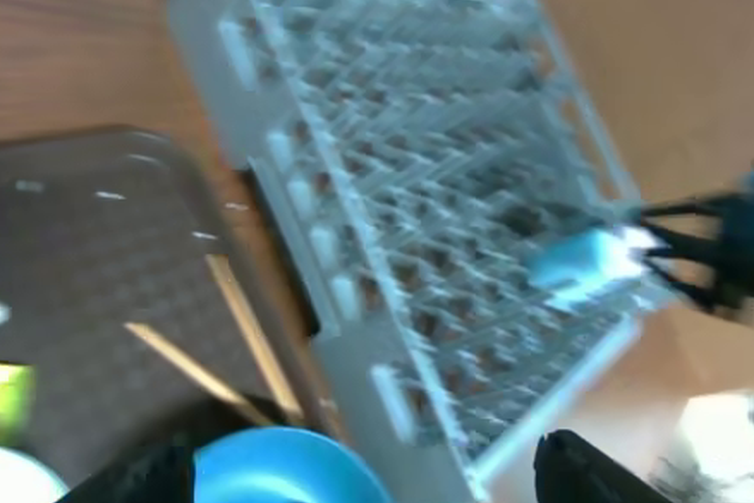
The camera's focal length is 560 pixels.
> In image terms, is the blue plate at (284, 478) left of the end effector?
Yes.
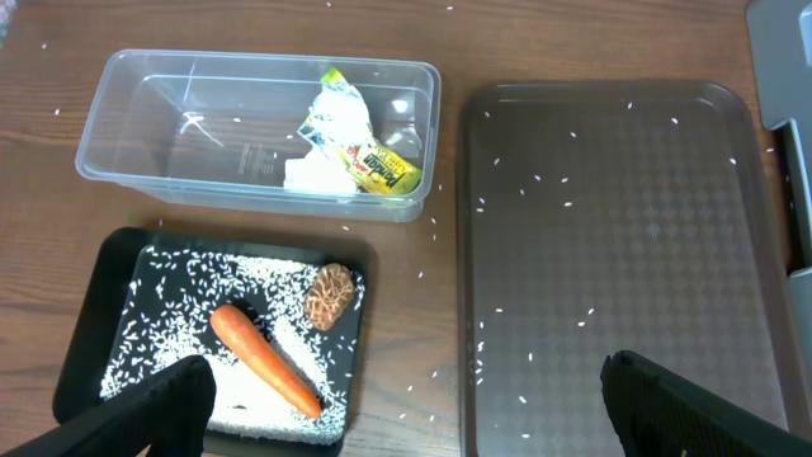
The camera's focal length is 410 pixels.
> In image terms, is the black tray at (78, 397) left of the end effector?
Yes.
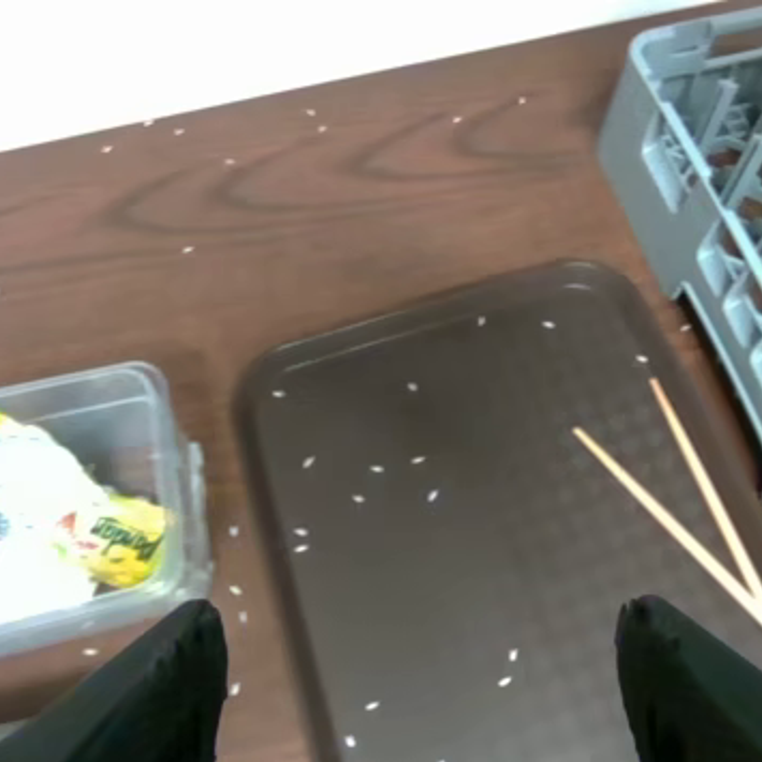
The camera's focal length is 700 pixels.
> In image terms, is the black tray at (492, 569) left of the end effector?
No.
